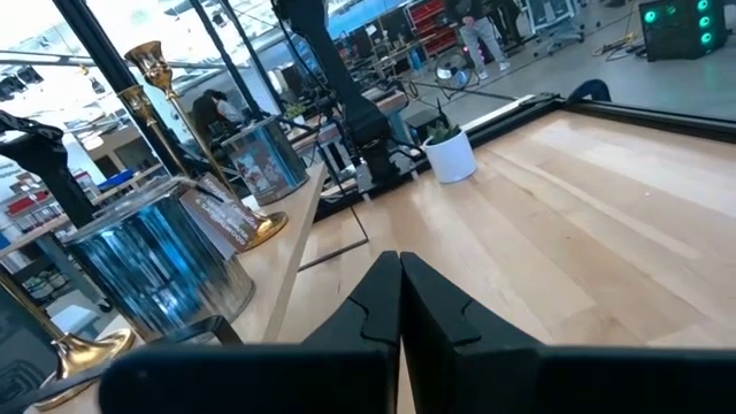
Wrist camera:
How far is the spot at (498, 257) from me, looking through this camera, in inches? Round it. Tell me briefly.

The spot at (498, 257) is at a depth of 16in.

ok so the gold stem at pixel (155, 69) and the spot at (707, 28), which one is further away from the camera in this shot
Use a full sentence.

Looking at the gold stem at pixel (155, 69) and the spot at (707, 28), the one further back is the spot at (707, 28).

How far does the camera sit from the spot at (64, 357), in inches? Round it. Use a full sentence.

The camera sees the spot at (64, 357) at a depth of 10in.

what is distance of the spot at (358, 123) to the camera
[inches] Round it. Tell me briefly.

The depth at the spot at (358, 123) is 28in.

Which would the camera see as farther away: the spot at (418, 171) or the spot at (372, 243)? Use a full sentence.

Checking the spot at (418, 171) against the spot at (372, 243), the farther from the camera turns out to be the spot at (418, 171).

Estimate depth: the spot at (18, 261). [inches] Round it. Use a full sentence.

Along the camera's viewing axis, the spot at (18, 261) is 132in out.

